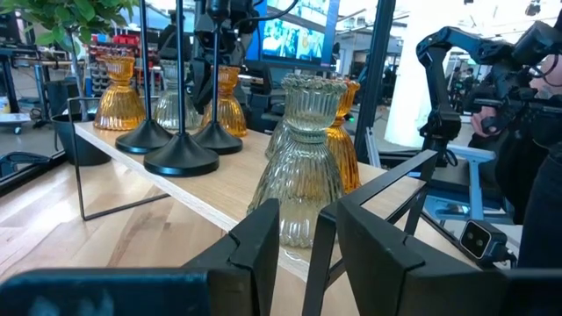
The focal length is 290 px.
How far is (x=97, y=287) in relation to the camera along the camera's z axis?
3.6cm

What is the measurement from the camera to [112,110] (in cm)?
36.6

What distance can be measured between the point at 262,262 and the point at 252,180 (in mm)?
180

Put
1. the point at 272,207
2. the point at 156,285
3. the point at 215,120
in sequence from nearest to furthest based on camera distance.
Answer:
the point at 156,285, the point at 272,207, the point at 215,120

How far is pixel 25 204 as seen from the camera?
53.6 cm

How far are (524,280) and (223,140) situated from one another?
1.023 ft

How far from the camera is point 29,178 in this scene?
2.133ft

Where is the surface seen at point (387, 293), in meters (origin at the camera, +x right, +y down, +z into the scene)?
(0.025, 0.031, 0.067)

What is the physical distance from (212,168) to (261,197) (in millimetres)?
101

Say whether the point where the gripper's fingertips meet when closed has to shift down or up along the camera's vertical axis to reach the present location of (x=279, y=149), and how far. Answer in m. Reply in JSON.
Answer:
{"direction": "up", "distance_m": 0.026}

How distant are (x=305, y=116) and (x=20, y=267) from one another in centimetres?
47.5

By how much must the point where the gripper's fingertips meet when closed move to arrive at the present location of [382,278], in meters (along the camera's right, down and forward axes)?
(0.014, 0.010, -0.041)

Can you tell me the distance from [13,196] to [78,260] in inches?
11.26

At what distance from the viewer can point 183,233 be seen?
48.7cm

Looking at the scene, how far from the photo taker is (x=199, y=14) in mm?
409

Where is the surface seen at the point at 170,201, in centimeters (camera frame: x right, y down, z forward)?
(-23.1, 8.4, 58.2)

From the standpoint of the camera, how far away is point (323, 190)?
0.514ft

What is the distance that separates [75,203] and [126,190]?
9.4cm

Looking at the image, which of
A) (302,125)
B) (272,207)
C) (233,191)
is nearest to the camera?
(272,207)

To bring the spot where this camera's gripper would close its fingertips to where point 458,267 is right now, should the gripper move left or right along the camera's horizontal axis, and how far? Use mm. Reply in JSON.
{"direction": "right", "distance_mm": 27}

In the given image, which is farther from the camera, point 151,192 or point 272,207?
point 151,192

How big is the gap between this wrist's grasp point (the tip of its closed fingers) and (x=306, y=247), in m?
0.051

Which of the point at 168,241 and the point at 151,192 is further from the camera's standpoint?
the point at 151,192

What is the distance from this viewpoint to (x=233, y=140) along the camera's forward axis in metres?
0.333

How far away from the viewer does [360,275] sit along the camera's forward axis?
0.083 meters

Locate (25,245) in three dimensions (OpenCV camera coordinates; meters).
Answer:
(-0.400, 0.131, 0.436)
